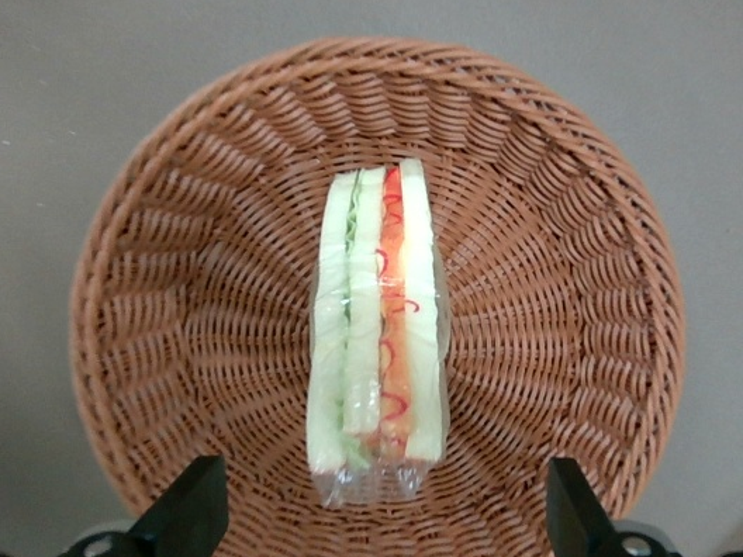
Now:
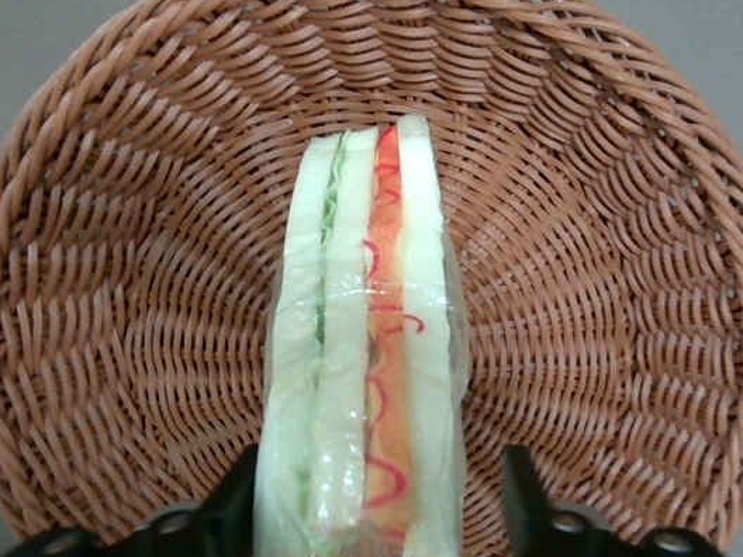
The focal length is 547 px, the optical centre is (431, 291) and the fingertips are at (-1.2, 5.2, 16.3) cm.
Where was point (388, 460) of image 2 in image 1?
[395, 393]
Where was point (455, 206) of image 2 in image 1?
[442, 225]
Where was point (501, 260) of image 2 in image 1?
[477, 267]
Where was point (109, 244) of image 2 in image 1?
[178, 252]
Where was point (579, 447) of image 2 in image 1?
[539, 414]
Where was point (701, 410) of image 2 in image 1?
[628, 380]
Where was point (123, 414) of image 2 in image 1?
[182, 386]
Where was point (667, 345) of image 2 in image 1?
[605, 332]
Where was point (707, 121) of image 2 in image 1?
[622, 167]
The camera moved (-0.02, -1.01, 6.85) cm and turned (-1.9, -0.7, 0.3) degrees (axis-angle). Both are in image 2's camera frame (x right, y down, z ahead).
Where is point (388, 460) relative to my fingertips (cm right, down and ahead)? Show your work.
Same point in image 1: (395, 393)
Lens distortion: small
With the camera's turn undone = (395, 393) rotated by (1.9, 0.7, -0.3) degrees = (402, 374)
Shift in y = 374 - 460 = -86 px
Pixels from centre = 374 - 291 = 83 px
Depth = (focal length · move down - pixels from centre · move ahead) / shift = (547 · (-1.01) - 83 · 6.85) / (-86) = (-552.47 - 568.55) / (-86) = -1121.02 / (-86) = 13.0 cm
Right of the camera = (x - centre x) · depth / focal length = (388 - 431) · 13.0 / 547 = -1.0 cm
Down from the camera = (y - centre y) · depth / focal length = (460 - 291) · 13.0 / 547 = 4.0 cm
From the fingertips = (right, down, depth) - fingertips = (-1.0, 4.0, 13.0) - (-1.2, 5.2, 16.3) = (0.2, -1.2, -3.3) cm
Is that point where the fingertips would close? maybe
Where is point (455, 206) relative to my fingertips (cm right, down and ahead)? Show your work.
Same point in image 1: (442, 225)
Lens distortion: small
With the camera's turn undone = (442, 225) rotated by (1.9, 0.7, -0.3) degrees = (448, 206)
Shift in x = 448 - 455 = -7 px, too small to triangulate
Estimated depth ≈ 22.0 cm
Right of the camera = (x - centre x) · depth / focal length = (455 - 431) · 22.0 / 547 = 1.0 cm
Down from the camera = (y - centre y) · depth / focal length = (206 - 291) · 22.0 / 547 = -3.4 cm
From the fingertips = (right, down, depth) - fingertips = (1.0, -3.4, 22.0) - (-1.2, 5.2, 16.3) = (2.2, -8.6, 5.7) cm
Is that point where the fingertips would close? no
